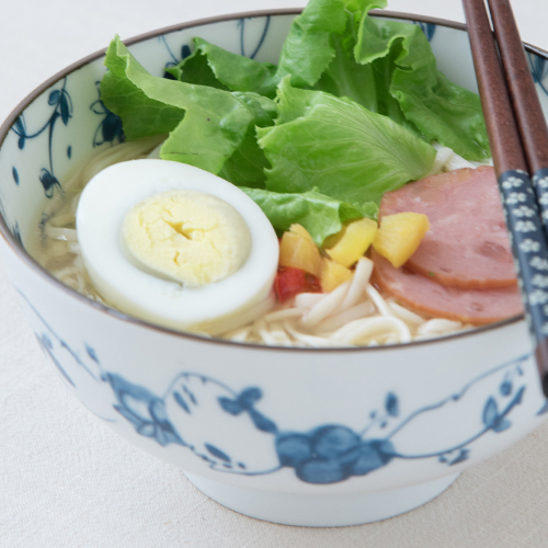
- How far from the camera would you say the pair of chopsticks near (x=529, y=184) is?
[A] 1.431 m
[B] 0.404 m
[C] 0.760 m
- B
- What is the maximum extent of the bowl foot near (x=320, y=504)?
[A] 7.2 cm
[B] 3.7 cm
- A
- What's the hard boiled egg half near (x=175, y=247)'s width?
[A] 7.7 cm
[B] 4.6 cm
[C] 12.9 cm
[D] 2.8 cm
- B
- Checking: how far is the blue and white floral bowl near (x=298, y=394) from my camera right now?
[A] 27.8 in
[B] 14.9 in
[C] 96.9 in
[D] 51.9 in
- B
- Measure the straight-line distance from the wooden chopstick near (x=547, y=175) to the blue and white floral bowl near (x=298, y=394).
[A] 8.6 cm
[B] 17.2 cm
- A
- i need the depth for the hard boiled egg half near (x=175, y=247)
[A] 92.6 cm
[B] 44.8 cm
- B
